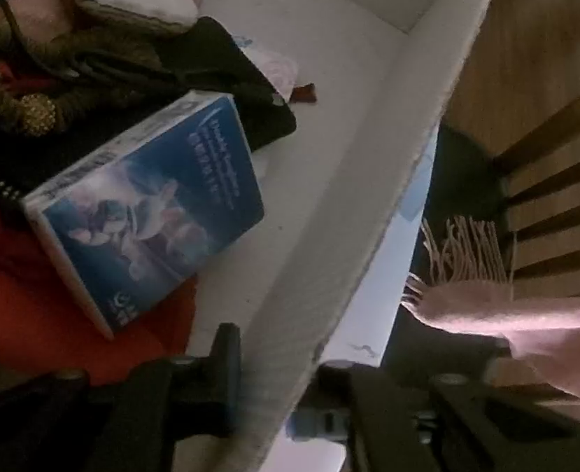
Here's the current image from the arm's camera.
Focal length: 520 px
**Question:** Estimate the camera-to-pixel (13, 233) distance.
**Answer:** about 0.140 metres

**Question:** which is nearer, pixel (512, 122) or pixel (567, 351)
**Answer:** pixel (567, 351)

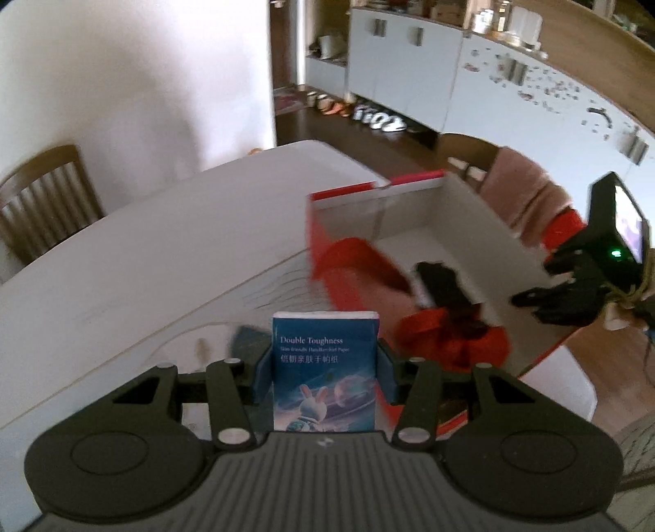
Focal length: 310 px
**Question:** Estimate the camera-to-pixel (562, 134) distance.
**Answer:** about 1.200 metres

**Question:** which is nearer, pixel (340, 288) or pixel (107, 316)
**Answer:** pixel (340, 288)

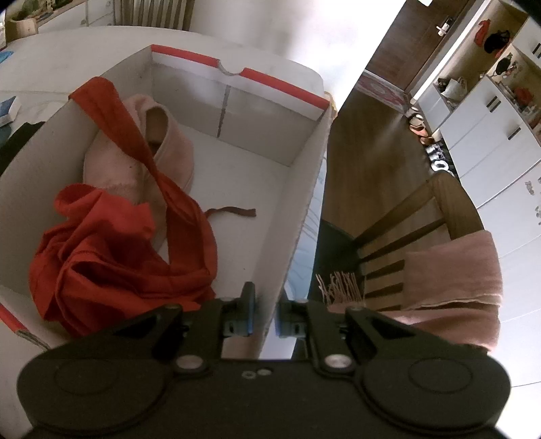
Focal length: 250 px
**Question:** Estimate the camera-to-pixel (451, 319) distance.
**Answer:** about 0.307 metres

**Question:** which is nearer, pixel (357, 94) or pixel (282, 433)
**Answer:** pixel (282, 433)

